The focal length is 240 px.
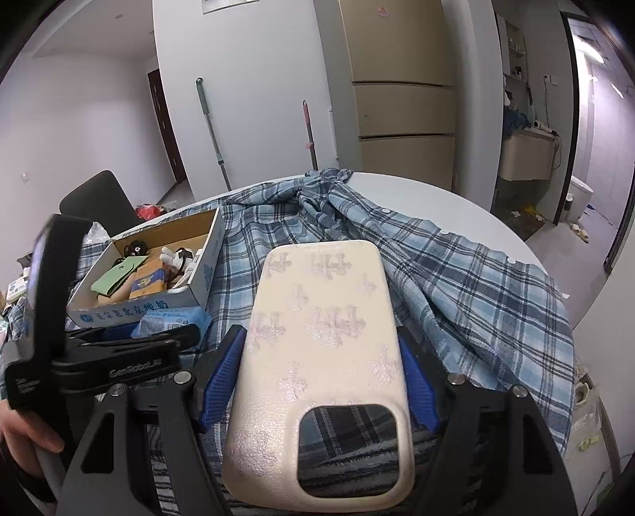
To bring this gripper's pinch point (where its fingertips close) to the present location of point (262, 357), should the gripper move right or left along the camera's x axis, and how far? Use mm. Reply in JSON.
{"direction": "left", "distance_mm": 25}

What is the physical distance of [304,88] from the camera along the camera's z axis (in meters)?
1.124

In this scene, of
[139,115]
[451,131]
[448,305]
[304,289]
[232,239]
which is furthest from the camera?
[139,115]

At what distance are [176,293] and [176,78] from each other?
1.463m

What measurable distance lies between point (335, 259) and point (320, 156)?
1418 mm

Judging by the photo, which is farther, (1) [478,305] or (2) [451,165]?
(2) [451,165]

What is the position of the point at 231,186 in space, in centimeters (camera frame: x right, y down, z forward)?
(-52.5, -48.6, 139.4)

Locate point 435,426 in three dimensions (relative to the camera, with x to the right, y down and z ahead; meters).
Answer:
(0.038, 0.051, 0.058)

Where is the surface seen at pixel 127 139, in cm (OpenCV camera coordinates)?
(-241.3, -160.2, 209.0)

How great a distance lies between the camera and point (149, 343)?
0.122 m

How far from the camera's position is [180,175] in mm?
3528

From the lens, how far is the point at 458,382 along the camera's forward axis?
68 millimetres

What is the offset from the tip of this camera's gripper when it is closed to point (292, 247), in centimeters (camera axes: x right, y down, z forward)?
(-1.6, -4.8, 2.4)

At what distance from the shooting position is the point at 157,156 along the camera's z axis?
293.4 centimetres

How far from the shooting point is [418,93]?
80.3 cm

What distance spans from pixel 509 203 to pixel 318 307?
2.381 meters

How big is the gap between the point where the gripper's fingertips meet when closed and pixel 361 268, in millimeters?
42

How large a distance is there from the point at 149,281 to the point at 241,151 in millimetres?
1261

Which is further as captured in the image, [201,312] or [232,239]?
[232,239]

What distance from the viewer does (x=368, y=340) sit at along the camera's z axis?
101 mm

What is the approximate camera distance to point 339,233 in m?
0.277

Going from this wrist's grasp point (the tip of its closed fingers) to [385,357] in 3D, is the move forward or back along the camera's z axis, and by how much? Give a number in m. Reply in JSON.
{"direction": "back", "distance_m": 0.035}

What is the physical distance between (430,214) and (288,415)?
1.143ft

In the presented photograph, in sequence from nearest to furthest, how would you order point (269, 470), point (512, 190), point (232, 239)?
point (269, 470) < point (232, 239) < point (512, 190)

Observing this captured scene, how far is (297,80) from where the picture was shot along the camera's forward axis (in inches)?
42.87

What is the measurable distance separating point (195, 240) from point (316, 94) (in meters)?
1.253

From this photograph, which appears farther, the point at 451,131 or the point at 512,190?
the point at 512,190
